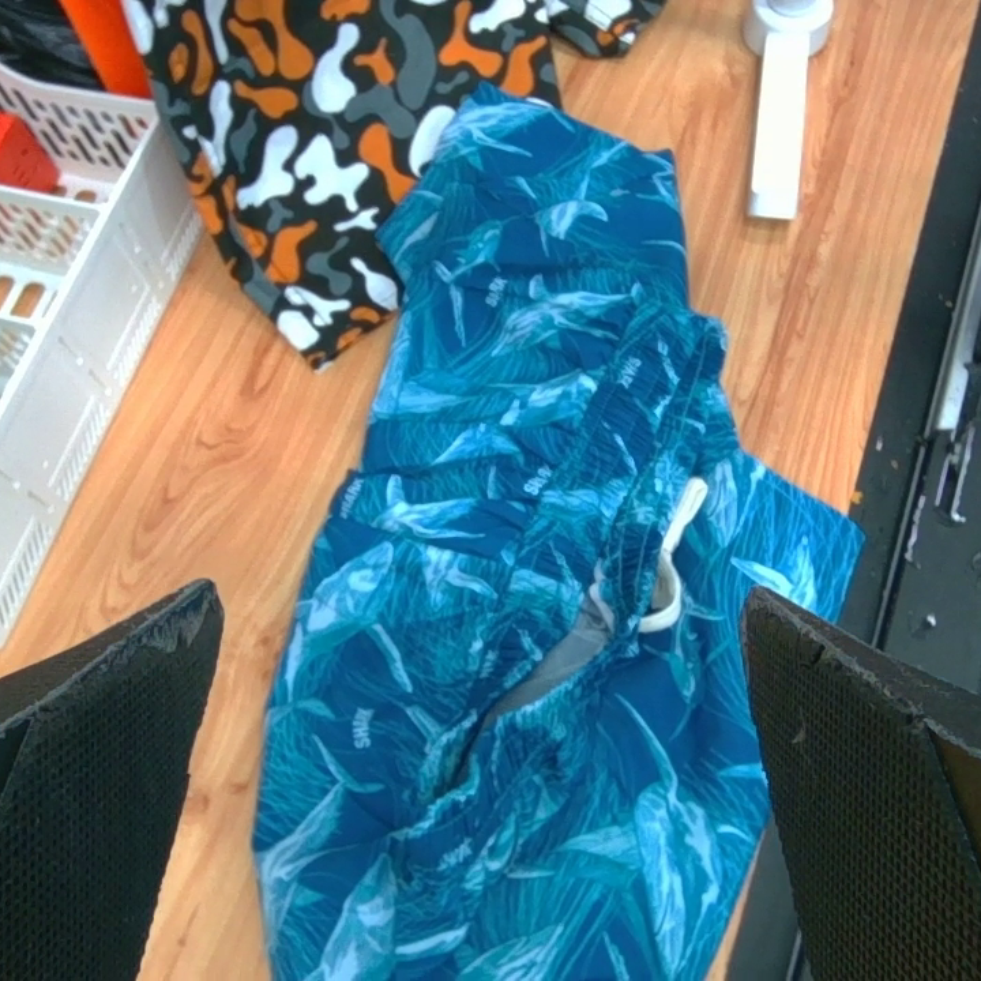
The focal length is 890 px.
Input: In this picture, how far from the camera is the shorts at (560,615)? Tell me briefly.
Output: I'd estimate 45.6cm.
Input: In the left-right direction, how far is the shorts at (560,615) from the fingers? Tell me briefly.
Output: I'd say 3.9cm to the right.
